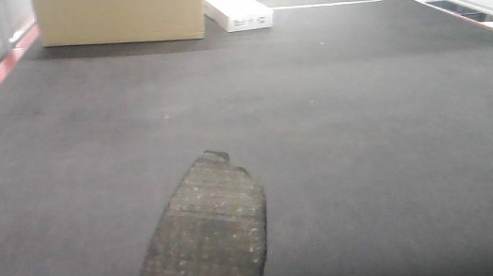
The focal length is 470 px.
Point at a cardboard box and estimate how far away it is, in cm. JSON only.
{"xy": [116, 16], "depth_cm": 124.7}
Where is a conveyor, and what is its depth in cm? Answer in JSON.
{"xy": [357, 134], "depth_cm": 73.9}
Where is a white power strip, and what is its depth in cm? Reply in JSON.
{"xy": [236, 10], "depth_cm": 136.1}
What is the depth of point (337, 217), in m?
0.556
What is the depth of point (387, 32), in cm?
124.9
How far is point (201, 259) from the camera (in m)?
0.126
